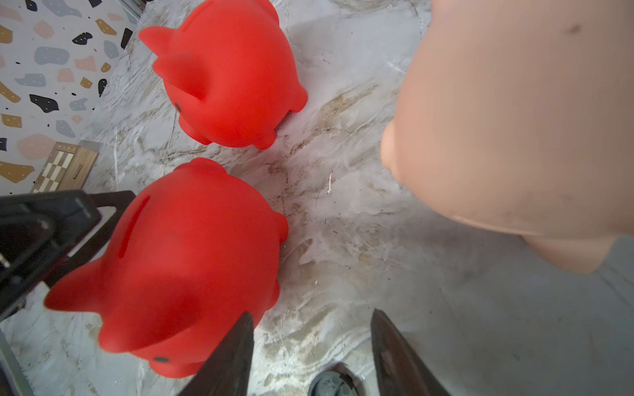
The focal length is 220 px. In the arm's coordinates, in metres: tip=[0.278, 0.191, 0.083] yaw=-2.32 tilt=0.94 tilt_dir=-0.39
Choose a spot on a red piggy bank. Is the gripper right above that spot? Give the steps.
Red piggy bank: pixel (186, 270)
Going straight down, the gripper lands at: (356, 313)
Offset right in the image: about -0.062 m
Offset up in the image: about 0.020 m
Image right, in the arm's axes = (cos(yaw), sin(yaw)) = (cos(-2.32), sin(-2.32)) = (-0.681, -0.732)
Image up, in the arm's axes = (-sin(yaw), cos(yaw)) = (0.732, -0.681)
Move = offset right * image right + offset up * image up = -0.062 * (-0.681, -0.732) + 0.020 * (0.732, -0.681) = (0.057, 0.032) m
Target = tip + move = (0.278, 0.191) + (0.057, 0.032) = (0.335, 0.223) m
Distance to move = sqrt(0.057^2 + 0.032^2) = 0.065 m
Lined up (within 0.02 m)? 0.065 >= 0.02, so no
